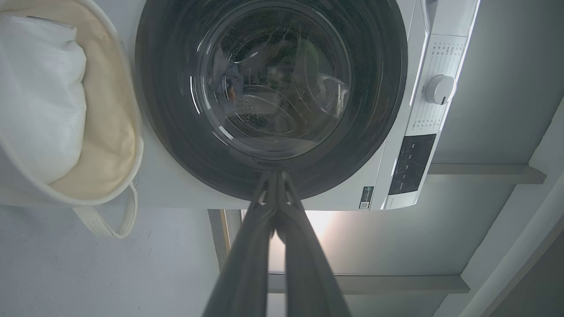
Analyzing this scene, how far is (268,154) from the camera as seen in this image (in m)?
0.50

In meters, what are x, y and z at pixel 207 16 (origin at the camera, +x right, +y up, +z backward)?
(-0.126, 0.237, -0.373)

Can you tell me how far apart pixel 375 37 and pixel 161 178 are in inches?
22.05

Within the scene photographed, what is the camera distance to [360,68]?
0.40 metres

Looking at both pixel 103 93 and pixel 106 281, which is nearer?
pixel 103 93

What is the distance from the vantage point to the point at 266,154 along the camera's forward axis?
0.50m

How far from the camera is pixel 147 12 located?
0.34 m

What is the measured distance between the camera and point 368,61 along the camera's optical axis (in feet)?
1.27

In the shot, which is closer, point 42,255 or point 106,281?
point 42,255

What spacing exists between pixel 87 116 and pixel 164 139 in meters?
0.16

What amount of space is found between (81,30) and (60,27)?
0.099ft

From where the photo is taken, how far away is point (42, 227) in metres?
0.45

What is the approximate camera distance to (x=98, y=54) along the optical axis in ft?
1.28

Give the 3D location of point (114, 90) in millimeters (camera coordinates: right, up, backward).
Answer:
(-325, 123, -417)

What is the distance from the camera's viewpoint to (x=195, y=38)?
38.7 centimetres

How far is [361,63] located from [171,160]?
46.3cm

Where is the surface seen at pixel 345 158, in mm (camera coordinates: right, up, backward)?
(136, -12, -452)

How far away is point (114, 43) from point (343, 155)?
48.9 cm

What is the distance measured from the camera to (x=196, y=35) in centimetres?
38.5

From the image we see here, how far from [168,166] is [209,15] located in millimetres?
349

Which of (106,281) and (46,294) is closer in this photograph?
(46,294)
